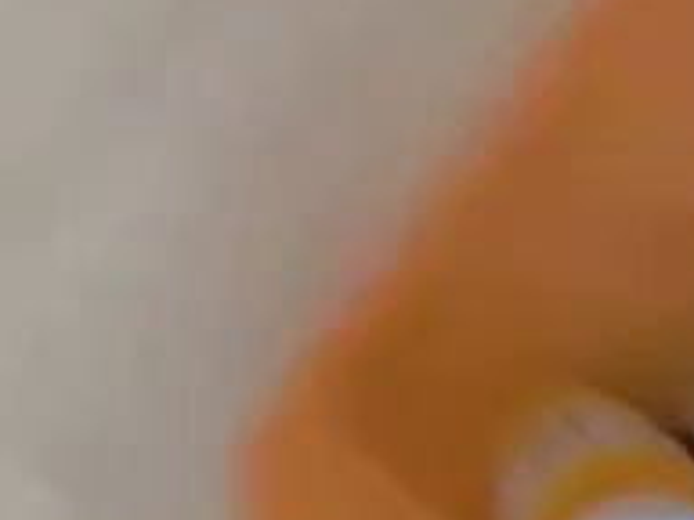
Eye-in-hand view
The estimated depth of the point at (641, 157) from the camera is 23.4 centimeters.
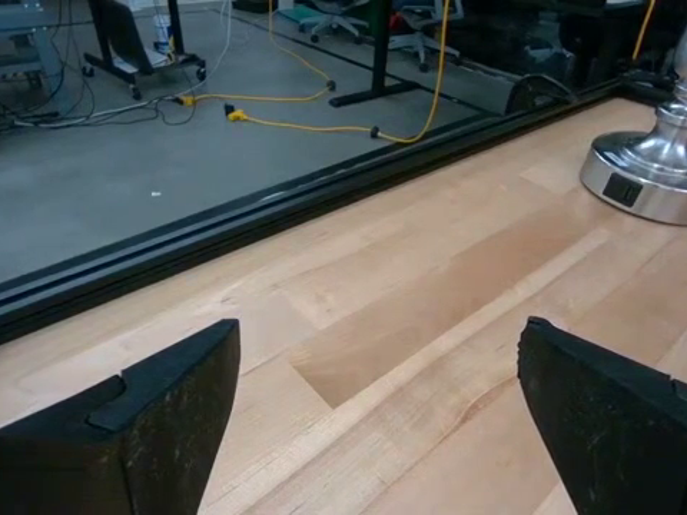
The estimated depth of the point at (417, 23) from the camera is 349.7 centimeters.
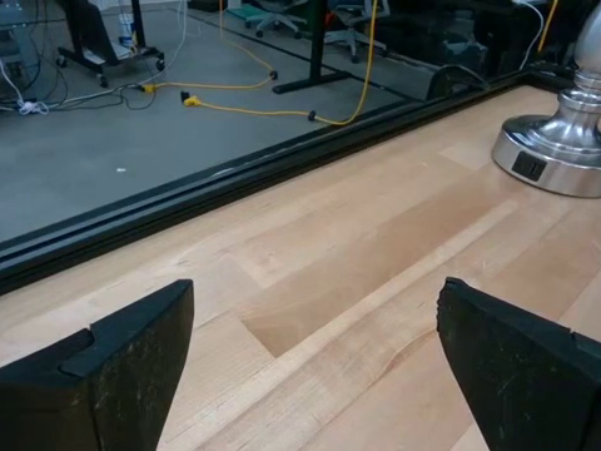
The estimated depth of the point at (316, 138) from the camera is 43.0 centimeters.
